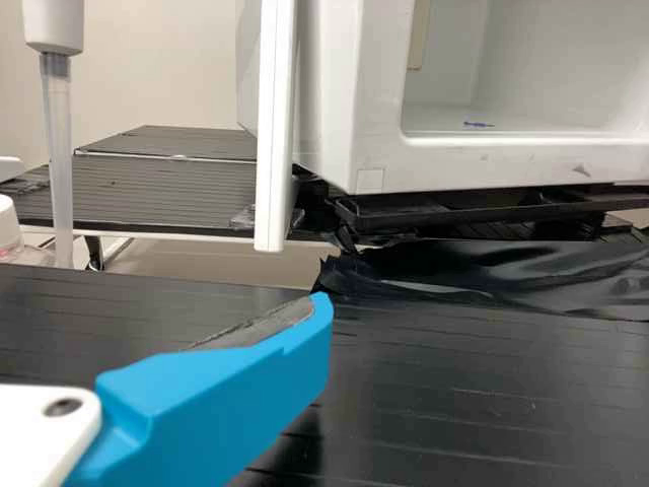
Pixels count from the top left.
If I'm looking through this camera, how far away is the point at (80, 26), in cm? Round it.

27 cm

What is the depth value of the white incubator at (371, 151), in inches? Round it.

11 in

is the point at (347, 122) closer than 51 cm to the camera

yes

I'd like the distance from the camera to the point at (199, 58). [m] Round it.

1.02 m

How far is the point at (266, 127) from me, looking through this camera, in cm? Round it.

27 cm

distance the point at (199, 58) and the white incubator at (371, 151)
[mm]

876 mm

